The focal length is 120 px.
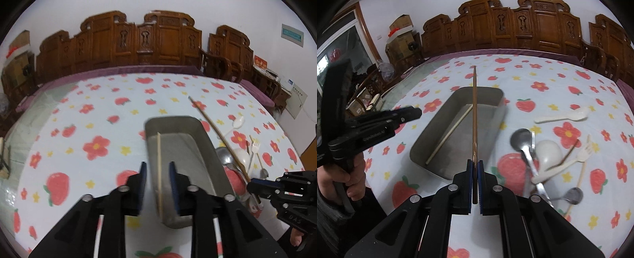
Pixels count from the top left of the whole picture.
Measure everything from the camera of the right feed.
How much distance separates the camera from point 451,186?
80mm

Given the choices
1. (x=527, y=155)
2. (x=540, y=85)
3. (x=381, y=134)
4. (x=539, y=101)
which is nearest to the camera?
(x=381, y=134)

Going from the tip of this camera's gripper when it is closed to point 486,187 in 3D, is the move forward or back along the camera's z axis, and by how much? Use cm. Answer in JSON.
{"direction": "back", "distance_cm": 4.5}

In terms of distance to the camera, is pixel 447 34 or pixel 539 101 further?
pixel 447 34

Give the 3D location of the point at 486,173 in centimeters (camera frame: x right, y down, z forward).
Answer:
(1.0, 3.4, 10.2)

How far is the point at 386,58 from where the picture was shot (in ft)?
4.516

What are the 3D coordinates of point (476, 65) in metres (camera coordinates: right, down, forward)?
(0.007, -0.317, 0.506)

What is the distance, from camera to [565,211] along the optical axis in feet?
0.389

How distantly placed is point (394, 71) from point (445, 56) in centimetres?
85.8

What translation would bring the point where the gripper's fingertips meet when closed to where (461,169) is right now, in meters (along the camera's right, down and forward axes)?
(-0.025, 0.027, 0.083)

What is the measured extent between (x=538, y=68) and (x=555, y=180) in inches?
16.40

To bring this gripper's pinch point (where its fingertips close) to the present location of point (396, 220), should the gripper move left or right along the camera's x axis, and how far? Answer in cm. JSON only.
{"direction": "left", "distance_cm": 4.6}

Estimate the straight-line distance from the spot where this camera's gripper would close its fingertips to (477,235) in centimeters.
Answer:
11.5

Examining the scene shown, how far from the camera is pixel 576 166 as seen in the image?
0.156 metres

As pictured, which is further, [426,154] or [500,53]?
[500,53]

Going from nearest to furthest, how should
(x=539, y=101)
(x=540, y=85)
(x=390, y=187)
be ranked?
(x=390, y=187) < (x=539, y=101) < (x=540, y=85)

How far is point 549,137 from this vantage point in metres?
0.207

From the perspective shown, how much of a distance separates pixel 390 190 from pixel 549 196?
12.53 inches

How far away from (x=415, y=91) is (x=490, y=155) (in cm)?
47.7

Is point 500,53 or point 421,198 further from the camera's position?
point 500,53

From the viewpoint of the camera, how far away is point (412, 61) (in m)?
1.439

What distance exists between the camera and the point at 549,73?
0.348 m

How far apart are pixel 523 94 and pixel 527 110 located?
0.216 feet

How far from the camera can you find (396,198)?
196mm

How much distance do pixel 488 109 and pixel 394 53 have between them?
2055mm

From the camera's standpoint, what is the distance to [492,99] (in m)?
0.278

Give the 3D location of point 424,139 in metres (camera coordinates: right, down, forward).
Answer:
(-0.098, 0.010, 0.224)
